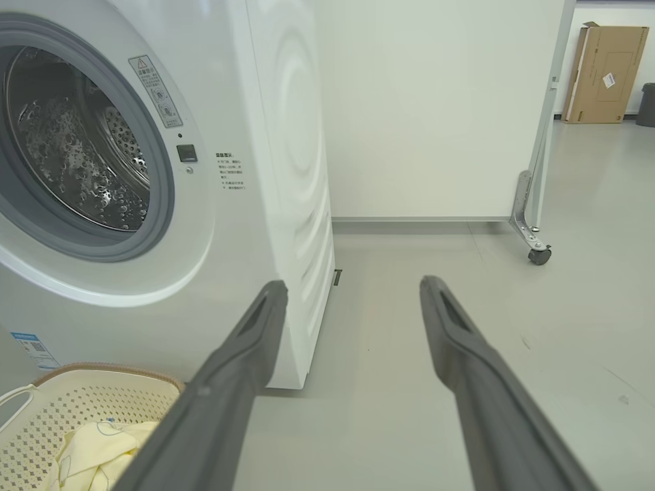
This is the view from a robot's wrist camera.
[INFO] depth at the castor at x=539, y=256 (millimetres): 937
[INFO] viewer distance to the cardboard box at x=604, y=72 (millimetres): 2321
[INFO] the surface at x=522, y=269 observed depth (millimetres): 937
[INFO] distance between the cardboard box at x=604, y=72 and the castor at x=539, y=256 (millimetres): 2399
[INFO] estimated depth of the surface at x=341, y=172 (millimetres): 1070
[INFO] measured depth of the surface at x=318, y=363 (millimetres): 715
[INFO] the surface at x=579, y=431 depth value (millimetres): 530
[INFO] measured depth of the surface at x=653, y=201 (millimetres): 1235
